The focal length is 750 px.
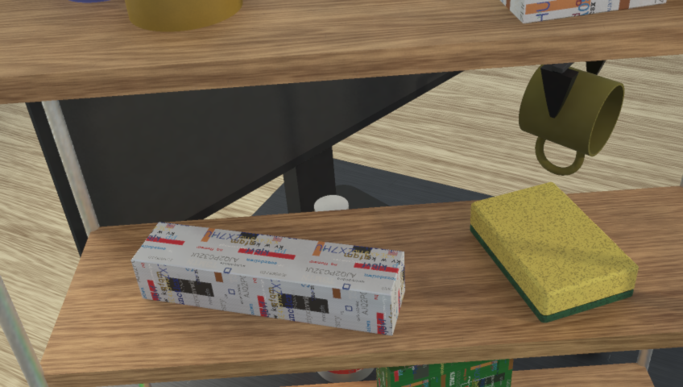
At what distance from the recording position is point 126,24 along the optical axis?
1.307ft

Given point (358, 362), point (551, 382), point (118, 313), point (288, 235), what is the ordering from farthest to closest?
1. point (551, 382)
2. point (288, 235)
3. point (118, 313)
4. point (358, 362)

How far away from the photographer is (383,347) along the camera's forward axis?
18.88 inches

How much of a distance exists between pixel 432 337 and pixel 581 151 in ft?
1.414

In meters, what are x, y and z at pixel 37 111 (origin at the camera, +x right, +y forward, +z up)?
(-0.232, 0.570, 0.062)

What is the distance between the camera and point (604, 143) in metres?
0.864

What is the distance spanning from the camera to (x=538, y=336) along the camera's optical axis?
1.568 feet

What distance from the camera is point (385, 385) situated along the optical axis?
0.548m

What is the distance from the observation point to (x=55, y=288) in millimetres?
1807

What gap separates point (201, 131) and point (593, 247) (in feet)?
1.194

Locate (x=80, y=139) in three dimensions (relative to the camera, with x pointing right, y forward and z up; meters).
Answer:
(-0.211, 0.605, 0.043)

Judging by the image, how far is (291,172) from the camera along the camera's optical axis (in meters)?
0.825

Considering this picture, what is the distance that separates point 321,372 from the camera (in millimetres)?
745

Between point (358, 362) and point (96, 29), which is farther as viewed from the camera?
point (358, 362)

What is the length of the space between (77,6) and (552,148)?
6.201 ft

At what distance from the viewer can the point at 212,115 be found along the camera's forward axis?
0.691 m

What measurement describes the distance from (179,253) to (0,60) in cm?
18.5

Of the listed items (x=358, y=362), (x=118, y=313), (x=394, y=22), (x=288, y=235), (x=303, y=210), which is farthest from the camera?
(x=303, y=210)

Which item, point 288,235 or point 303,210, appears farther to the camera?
point 303,210

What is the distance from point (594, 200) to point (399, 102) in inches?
13.48

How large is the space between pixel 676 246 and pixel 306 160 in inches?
15.98

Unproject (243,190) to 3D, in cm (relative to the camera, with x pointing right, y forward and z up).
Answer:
(-9.9, 75.9, 0.3)
